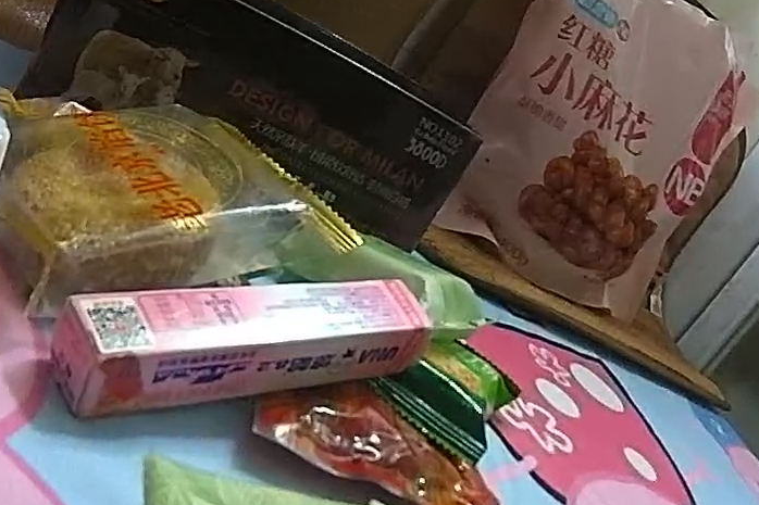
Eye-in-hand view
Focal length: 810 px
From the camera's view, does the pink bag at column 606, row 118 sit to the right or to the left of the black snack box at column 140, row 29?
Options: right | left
right
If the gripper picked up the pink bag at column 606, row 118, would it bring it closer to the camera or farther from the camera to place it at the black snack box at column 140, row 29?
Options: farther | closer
closer
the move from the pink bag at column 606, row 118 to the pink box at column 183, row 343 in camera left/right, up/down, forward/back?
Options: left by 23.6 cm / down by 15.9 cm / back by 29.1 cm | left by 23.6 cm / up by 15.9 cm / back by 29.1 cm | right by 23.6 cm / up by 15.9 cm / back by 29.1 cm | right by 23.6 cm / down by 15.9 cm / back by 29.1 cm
left by 23.6 cm / down by 15.9 cm / back by 29.1 cm
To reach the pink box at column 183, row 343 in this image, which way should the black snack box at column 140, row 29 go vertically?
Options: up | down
down
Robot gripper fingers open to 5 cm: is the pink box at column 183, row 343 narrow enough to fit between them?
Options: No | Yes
Yes
